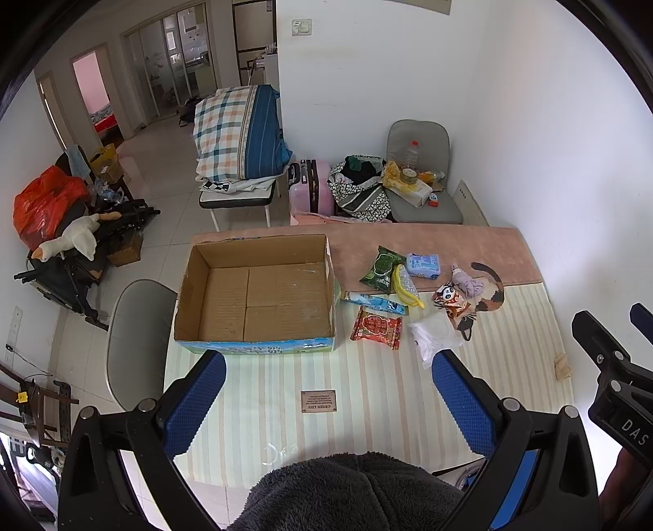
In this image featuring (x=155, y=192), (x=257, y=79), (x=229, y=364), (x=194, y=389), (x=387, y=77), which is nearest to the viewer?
(x=194, y=389)

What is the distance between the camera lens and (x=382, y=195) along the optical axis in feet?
3.758

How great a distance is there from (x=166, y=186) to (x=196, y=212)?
2.361ft

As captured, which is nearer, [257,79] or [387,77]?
[387,77]

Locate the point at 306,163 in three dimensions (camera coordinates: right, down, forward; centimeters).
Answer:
(-11.3, -58.2, 120.2)

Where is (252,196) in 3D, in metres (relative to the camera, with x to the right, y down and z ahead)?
(-0.397, -0.414, 1.212)

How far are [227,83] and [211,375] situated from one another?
165.68 inches

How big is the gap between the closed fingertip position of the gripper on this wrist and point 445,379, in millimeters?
64

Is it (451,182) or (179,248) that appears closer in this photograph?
(451,182)

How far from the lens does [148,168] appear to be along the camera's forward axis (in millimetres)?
2252

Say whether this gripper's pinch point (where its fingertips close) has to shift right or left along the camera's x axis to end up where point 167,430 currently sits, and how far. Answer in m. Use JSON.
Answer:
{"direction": "left", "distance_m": 0.048}

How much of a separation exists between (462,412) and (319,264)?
51.3cm

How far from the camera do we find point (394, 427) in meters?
0.387

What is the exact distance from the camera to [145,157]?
2.426 metres

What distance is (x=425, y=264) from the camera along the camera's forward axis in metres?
0.551

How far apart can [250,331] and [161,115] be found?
16.141 ft

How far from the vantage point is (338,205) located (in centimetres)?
116.9

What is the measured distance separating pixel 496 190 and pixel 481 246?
1.213 feet

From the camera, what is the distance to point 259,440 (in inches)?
14.81

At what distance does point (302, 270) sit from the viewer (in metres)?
0.566

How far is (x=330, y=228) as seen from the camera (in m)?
0.629

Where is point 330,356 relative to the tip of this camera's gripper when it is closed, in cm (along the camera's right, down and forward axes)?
(0.4, 11.8, 33.3)

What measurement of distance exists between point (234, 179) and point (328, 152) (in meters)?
0.539

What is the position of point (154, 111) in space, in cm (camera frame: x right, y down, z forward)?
(-313.8, -296.2, 293.0)

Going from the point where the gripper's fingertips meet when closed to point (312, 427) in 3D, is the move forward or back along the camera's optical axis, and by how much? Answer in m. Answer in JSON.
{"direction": "forward", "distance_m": 0.263}

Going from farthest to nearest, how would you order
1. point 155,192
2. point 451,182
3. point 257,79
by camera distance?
point 257,79 > point 155,192 > point 451,182

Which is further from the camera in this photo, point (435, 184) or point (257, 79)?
point (257, 79)
